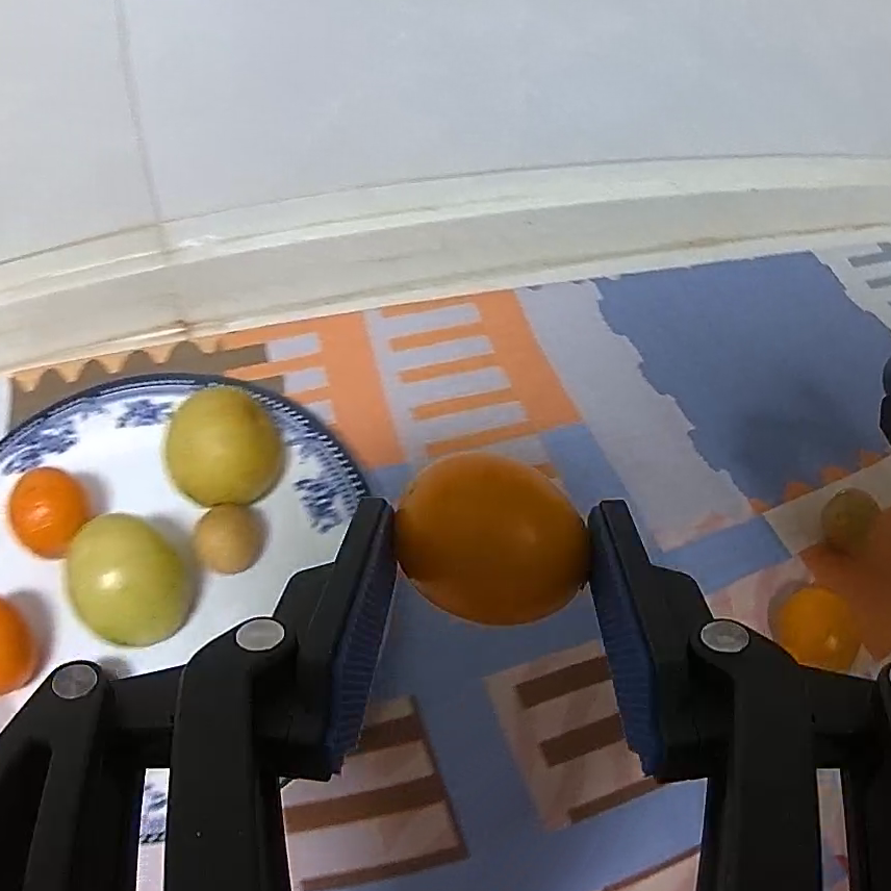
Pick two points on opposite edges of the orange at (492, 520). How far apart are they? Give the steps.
True span ≈ 3.1 cm
Edge pixels: (492, 454), (492, 626)
Span in pixels = 626 - 454 = 172 px
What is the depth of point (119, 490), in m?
0.244
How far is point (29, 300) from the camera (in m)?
0.290
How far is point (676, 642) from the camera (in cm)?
7.6
